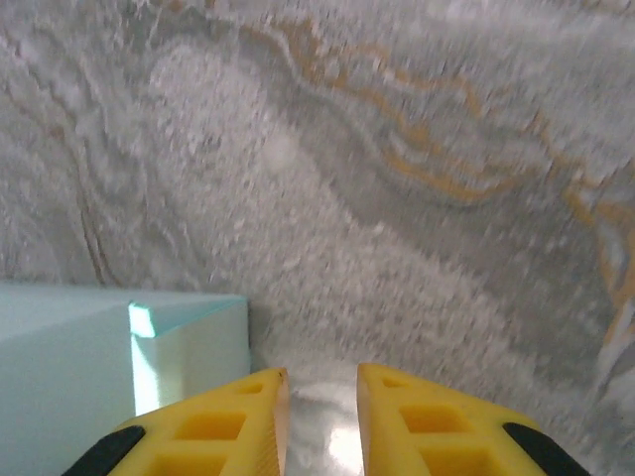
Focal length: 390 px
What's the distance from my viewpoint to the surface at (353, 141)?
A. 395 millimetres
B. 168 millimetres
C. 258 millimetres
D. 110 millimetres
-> D. 110 millimetres
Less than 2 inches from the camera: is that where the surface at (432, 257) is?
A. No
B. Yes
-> A. No
